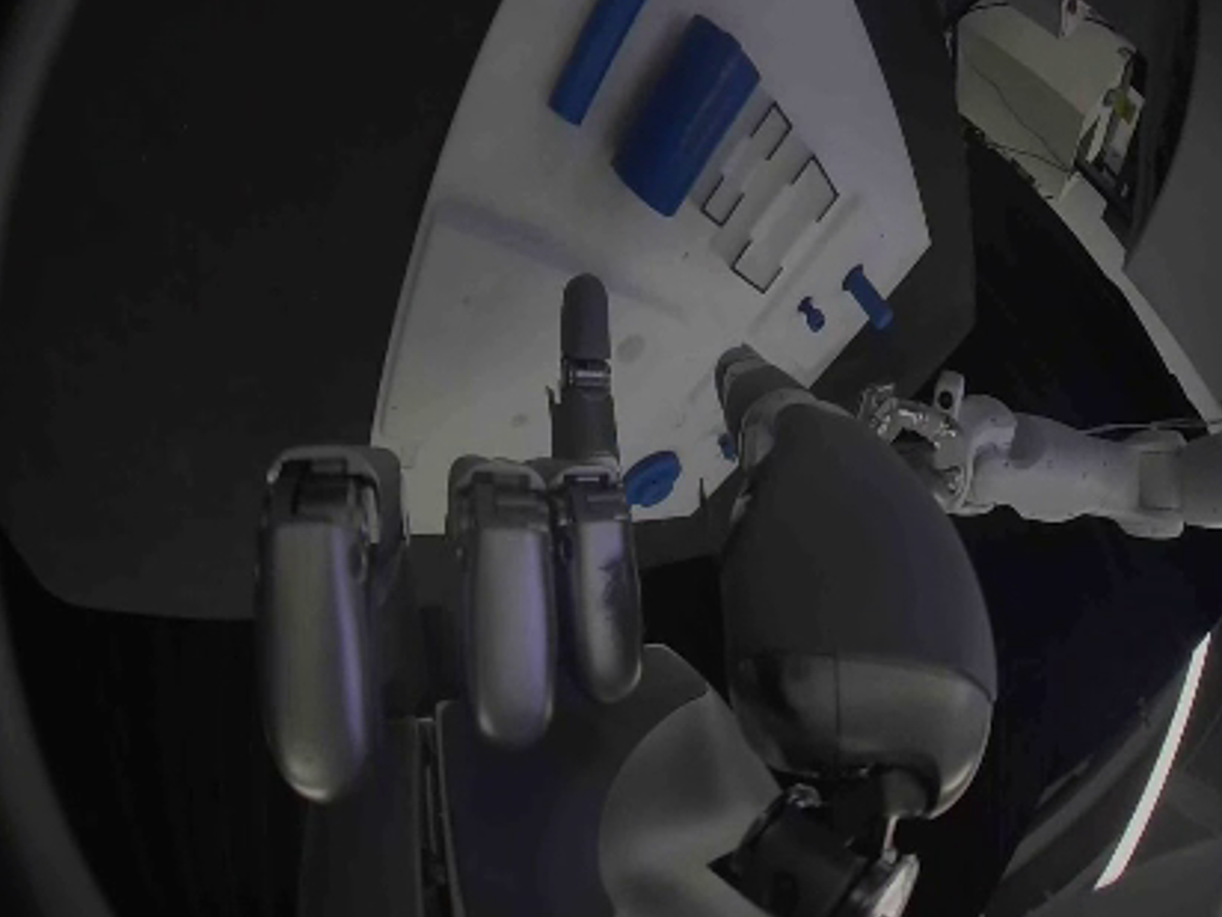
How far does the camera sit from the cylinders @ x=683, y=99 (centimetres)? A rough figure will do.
Somewhere near 13cm.
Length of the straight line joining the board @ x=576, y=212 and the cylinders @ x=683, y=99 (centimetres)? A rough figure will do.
About 6cm, straight-line.
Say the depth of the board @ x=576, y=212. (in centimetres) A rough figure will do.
About 17cm from the camera.
